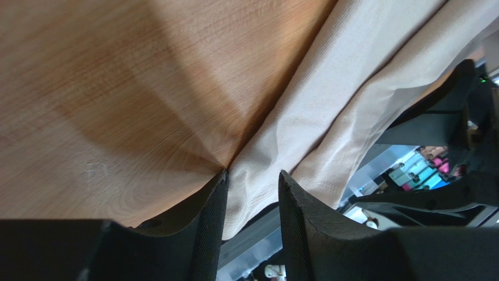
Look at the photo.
How far must the arm move sideways so the gripper is aligned with the beige cloth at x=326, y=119?
(a) left: 4.6 cm (b) right: 4.6 cm
-> b
Along the tool's pointing axis, how far past the tip is the beige cloth?
(a) 7.0 cm (b) 3.2 cm (c) 4.7 cm (d) 2.2 cm
-> b
